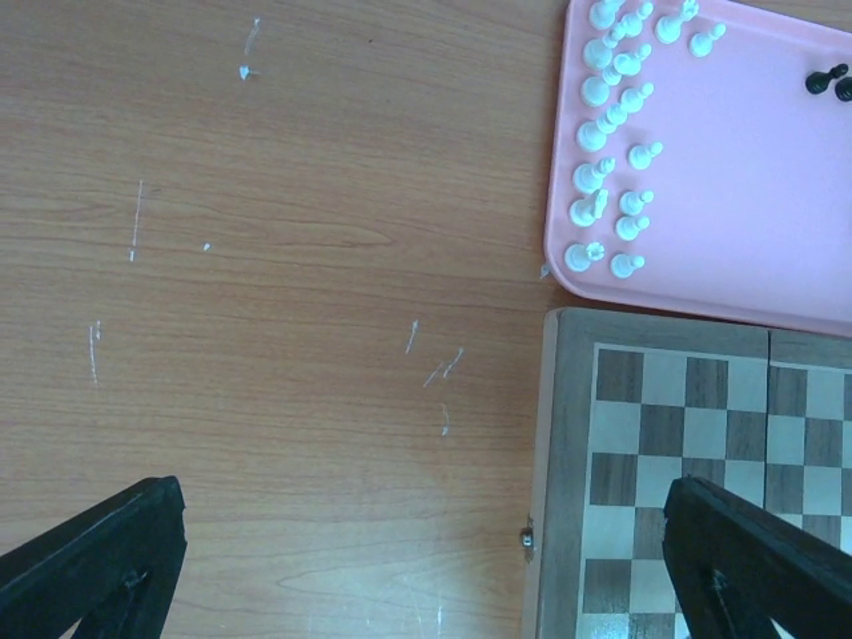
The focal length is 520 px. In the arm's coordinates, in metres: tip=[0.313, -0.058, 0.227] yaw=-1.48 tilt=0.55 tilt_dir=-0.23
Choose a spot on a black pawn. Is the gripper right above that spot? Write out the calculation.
Black pawn: pixel (818, 83)
Going straight down, the gripper lands at: (355, 413)
Error right in the image ≈ 0.326 m
Error up in the image ≈ 0.230 m
Image right, in the arm's axes = (cos(yaw), sin(yaw)) = (cos(-1.48), sin(-1.48)) = (0.091, -0.996)
Image up, in the arm's axes = (-sin(yaw), cos(yaw)) = (0.996, 0.091)
Move = error right × image right + error up × image up = 0.326 × (0.091, -0.996) + 0.230 × (0.996, 0.091) = (0.259, -0.304) m
Goal = tip + move = (0.313, -0.058) + (0.259, -0.304) = (0.572, -0.362) m
Distance to move = √(0.259² + (-0.304)²) = 0.399 m
Lined up (within 0.02 m)? 0.399 ≥ 0.02, so no
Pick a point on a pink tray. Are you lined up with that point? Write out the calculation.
Pink tray: pixel (747, 240)
Going straight down, the gripper lands at: (355, 413)
Error right in the image ≈ 0.269 m
Error up in the image ≈ 0.115 m
Image right, in the arm's axes = (cos(yaw), sin(yaw)) = (cos(-1.48), sin(-1.48)) = (0.091, -0.996)
Image up, in the arm's axes = (-sin(yaw), cos(yaw)) = (0.996, 0.091)
Move = error right × image right + error up × image up = 0.269 × (0.091, -0.996) + 0.115 × (0.996, 0.091) = (0.139, -0.257) m
Goal = tip + move = (0.313, -0.058) + (0.139, -0.257) = (0.452, -0.315) m
Distance to move = √(0.139² + (-0.257)²) = 0.292 m
Lined up (within 0.02 m)? 0.292 ≥ 0.02, so no
